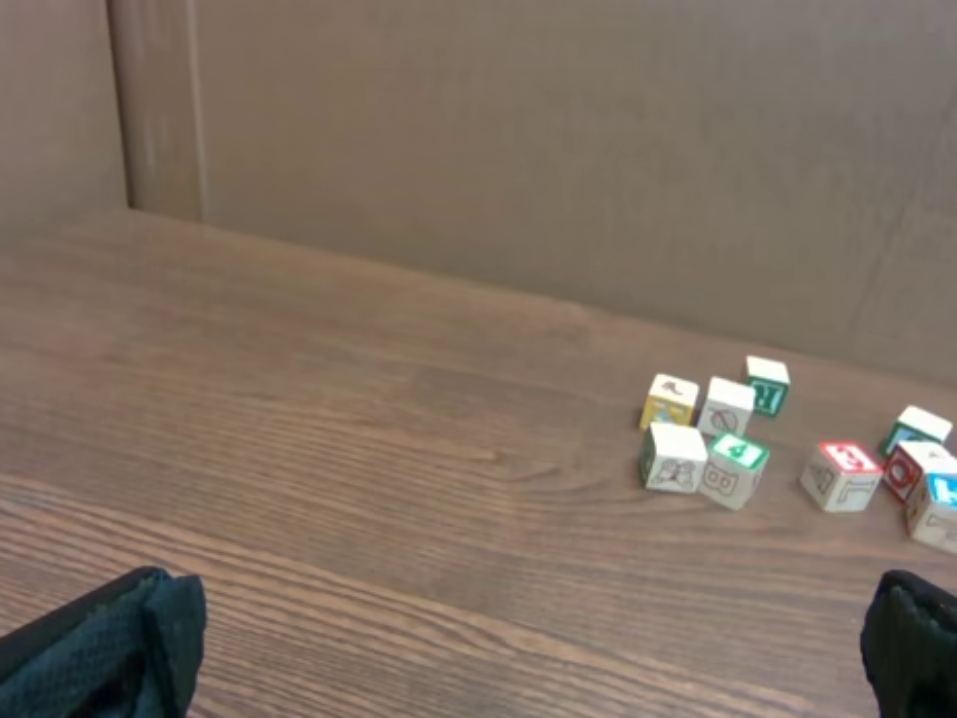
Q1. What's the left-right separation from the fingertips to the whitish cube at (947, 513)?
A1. Right: 0.251m

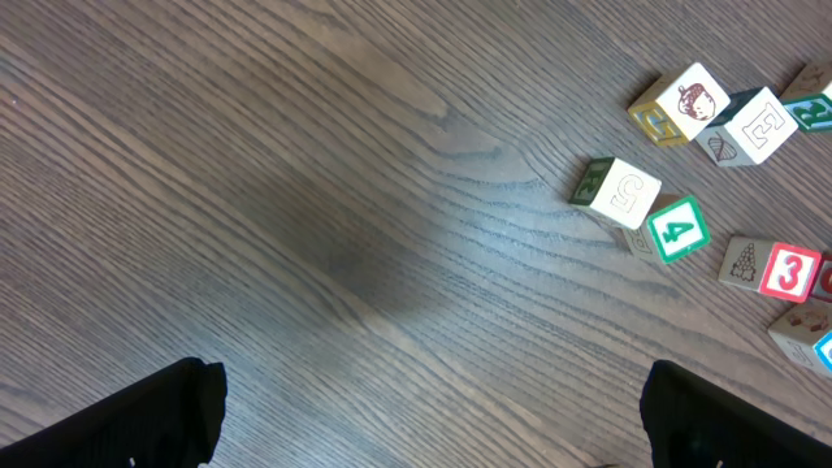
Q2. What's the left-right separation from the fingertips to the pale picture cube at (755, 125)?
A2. Right: 0.183m

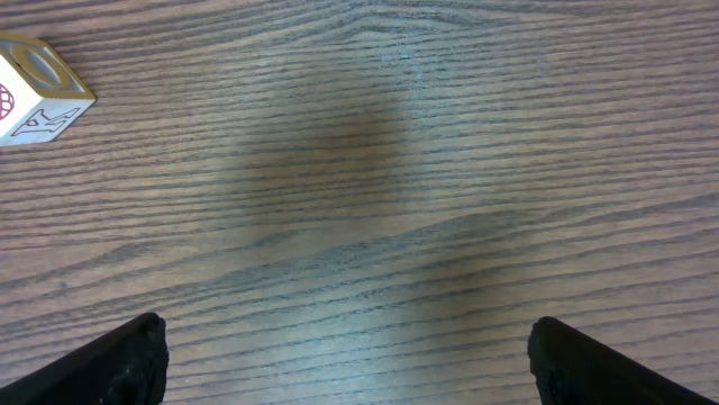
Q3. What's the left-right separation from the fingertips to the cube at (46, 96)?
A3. Left: 0.113m

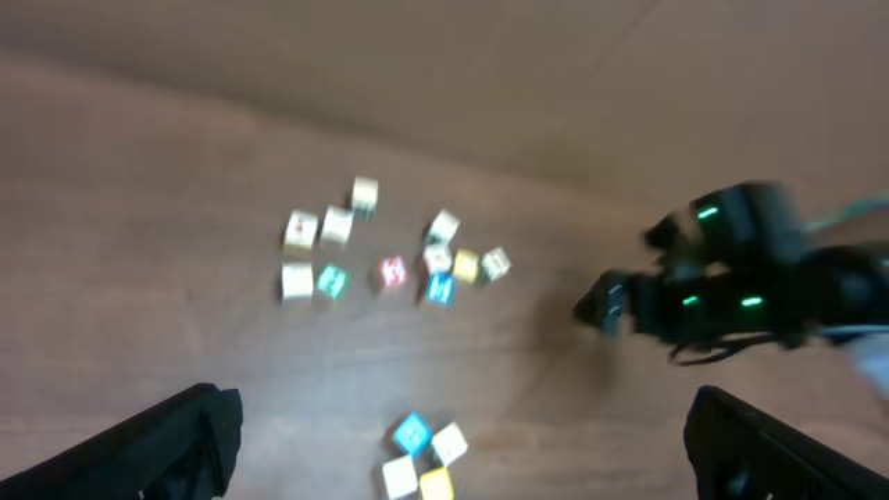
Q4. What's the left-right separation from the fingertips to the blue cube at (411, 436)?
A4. Left: 0.034m

